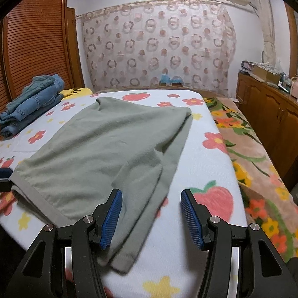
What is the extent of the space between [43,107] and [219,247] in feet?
1.881

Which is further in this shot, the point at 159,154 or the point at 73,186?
the point at 159,154

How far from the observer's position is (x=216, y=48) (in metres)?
1.504

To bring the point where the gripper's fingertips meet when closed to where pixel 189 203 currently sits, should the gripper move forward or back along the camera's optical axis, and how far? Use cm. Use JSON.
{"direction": "back", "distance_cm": 3.0}

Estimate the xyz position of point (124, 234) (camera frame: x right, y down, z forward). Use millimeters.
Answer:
(-19, 63, 94)

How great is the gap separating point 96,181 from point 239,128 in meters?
0.861

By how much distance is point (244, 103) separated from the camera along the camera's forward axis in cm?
152.0

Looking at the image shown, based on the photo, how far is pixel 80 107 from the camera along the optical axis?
390mm

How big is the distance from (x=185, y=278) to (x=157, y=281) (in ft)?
0.065

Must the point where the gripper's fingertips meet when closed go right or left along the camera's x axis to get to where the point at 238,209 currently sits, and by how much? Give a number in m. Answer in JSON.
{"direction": "right", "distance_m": 0.077}

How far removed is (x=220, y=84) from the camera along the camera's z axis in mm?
1768

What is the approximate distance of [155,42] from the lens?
162.9 centimetres

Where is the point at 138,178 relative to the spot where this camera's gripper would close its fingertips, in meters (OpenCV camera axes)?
(-0.013, -0.017, 0.014)

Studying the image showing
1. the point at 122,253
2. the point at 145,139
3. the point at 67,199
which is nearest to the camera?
the point at 122,253

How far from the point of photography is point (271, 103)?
95.8 centimetres

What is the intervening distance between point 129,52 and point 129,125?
2057 millimetres

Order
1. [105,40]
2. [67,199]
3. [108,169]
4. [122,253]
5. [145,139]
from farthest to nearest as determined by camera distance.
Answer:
[105,40], [145,139], [108,169], [67,199], [122,253]

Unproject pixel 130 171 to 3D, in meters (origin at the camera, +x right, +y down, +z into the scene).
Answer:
(-0.018, 0.022, 0.147)

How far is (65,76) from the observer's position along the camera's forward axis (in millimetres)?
1157

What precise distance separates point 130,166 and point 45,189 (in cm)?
9.8

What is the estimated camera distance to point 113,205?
3.73 inches

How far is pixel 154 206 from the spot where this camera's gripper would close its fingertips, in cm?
0.8

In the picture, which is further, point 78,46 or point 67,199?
point 78,46

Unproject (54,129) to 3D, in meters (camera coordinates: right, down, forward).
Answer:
(-0.219, -0.051, 0.292)

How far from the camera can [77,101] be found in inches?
18.08

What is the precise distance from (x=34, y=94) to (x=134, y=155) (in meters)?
0.469

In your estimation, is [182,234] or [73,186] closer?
[182,234]
